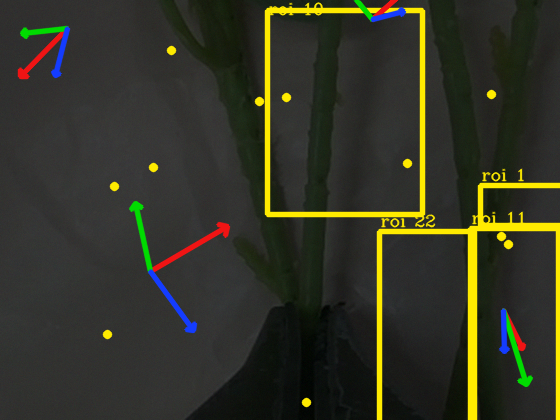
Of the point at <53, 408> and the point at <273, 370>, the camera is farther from the point at <53, 408>.
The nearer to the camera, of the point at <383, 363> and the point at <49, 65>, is the point at <383, 363>.
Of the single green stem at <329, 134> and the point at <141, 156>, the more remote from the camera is the point at <141, 156>.
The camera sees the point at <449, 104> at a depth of 15 cm.
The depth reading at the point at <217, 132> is 16 cm.
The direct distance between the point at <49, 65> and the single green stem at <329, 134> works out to 7 cm.
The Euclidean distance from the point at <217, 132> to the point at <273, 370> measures 7 cm.
